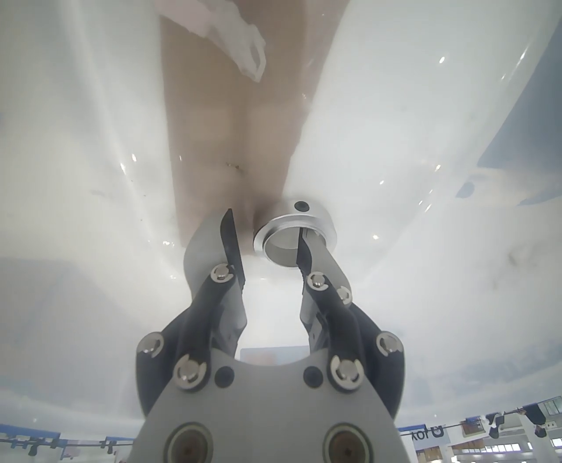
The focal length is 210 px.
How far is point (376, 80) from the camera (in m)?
0.081
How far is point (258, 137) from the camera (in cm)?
9.7
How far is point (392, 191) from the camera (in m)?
0.118
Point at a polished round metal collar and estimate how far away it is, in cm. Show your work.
Position in the image: (278, 224)
Opposite edges: (254, 248), (329, 215)
Span in pixels = sqrt((329 - 254)^2 + (248 - 215)^2) = 82 px
True span ≈ 4.8 cm
Distance from the camera = focal length * true span / span in pixels = 210 * 4.8 / 82 = 12.3 cm
